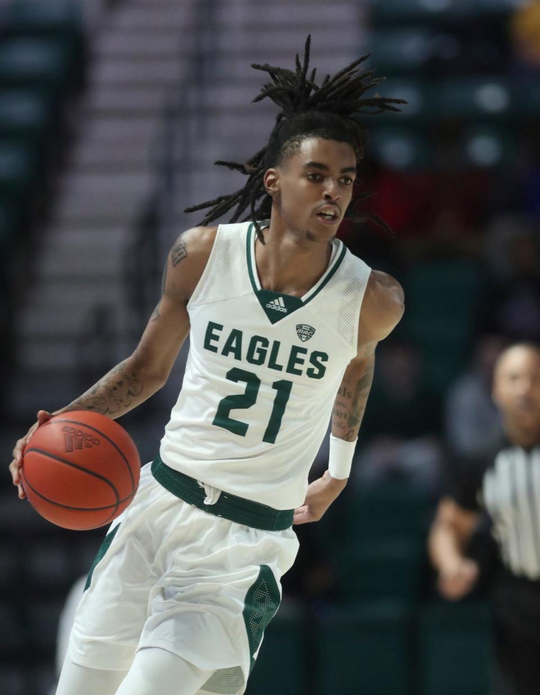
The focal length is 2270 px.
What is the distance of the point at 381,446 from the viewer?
15.6 m

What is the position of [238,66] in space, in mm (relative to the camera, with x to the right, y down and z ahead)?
(-320, -2829, 22797)

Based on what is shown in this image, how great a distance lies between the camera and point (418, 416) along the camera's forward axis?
1633 centimetres

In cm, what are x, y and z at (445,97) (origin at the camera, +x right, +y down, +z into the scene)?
(161, -229, 2075)

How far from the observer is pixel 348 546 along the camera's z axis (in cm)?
1482

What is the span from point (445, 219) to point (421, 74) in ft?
7.44

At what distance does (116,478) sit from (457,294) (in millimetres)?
12435

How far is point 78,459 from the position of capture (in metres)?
6.54

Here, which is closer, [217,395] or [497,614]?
[217,395]

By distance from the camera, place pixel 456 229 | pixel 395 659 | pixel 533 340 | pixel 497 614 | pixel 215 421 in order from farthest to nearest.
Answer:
pixel 456 229 → pixel 533 340 → pixel 395 659 → pixel 497 614 → pixel 215 421

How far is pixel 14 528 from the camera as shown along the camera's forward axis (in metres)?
15.8

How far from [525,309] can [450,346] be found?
1.42m

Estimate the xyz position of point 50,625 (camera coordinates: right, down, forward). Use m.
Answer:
(-1.44, 1.82, 14.88)

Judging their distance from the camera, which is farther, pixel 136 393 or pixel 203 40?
pixel 203 40

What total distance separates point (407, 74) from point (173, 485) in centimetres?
1478

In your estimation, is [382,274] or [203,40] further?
[203,40]

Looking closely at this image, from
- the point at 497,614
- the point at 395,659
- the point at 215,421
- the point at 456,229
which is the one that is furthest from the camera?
the point at 456,229

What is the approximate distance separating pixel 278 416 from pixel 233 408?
5.4 inches

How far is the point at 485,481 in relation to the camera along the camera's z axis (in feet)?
37.3

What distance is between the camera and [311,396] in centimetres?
687

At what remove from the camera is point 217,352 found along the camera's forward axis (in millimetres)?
6852

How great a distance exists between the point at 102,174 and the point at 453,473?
9.95m

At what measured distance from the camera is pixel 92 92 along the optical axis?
75.2 feet
